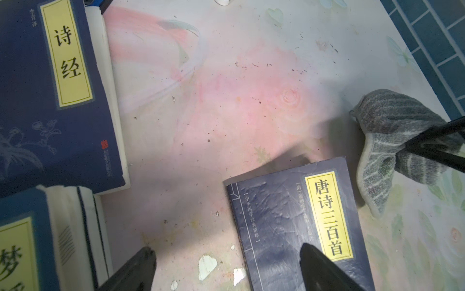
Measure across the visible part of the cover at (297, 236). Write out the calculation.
Real size ≈ 12.6 cm
Edge pixels: (242, 249), (359, 223)
Size in pixels = √((359 − 242)² + (249 − 223)²) = 120 px
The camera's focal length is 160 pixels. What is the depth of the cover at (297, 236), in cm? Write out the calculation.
Distance from the camera = focal length × real size / size in pixels = 160 × 12.6 / 120 = 16.8 cm
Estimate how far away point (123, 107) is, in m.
0.17
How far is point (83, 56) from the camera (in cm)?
14.3
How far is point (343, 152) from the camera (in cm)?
24.7
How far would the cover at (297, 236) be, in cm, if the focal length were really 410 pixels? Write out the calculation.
Distance from the camera = focal length × real size / size in pixels = 410 × 12.6 / 120 = 43.0 cm
